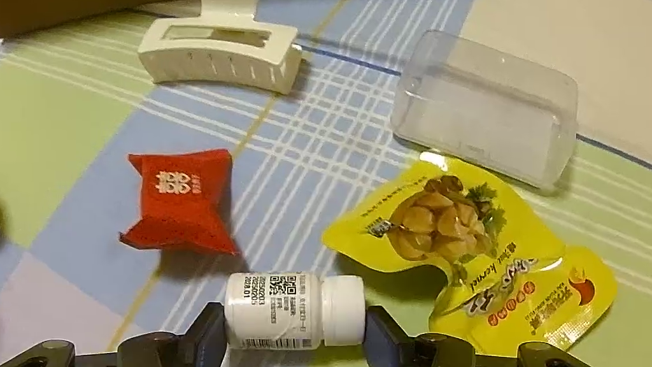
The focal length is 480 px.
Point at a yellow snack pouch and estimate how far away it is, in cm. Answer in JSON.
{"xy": [517, 285], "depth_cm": 17.3}
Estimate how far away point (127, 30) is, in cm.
29.0
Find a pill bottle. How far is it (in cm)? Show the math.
Location: (276, 311)
Endpoints: (225, 311), (364, 311)
Size in pixels = 364 - 225 = 139 px
Actual size ≈ 4.1 cm
Depth = focal length * actual size / size in pixels = 480 * 4.1 / 139 = 14.2 cm
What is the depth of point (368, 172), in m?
0.216
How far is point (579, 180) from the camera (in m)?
0.201
